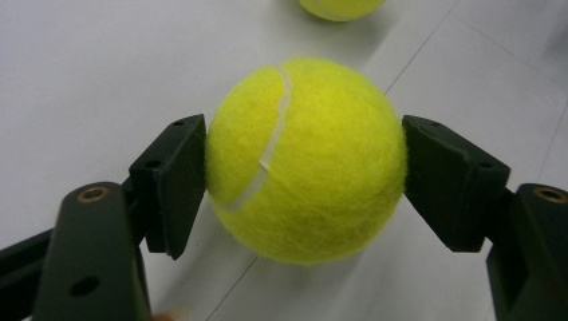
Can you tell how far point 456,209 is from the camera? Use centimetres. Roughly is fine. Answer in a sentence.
Point 456,209 has a depth from the camera of 8 centimetres.
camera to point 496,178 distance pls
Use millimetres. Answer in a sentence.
Relative to the camera, point 496,178 sits at a depth of 73 millimetres.
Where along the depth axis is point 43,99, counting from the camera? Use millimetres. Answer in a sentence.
Point 43,99 has a depth from the camera of 128 millimetres.
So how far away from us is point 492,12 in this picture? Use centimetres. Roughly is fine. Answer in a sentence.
The range from the camera to point 492,12 is 21 centimetres.
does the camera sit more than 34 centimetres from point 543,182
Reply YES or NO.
NO.
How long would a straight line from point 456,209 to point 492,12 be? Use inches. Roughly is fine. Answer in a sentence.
distance from point 456,209 to point 492,12 is roughly 8 inches
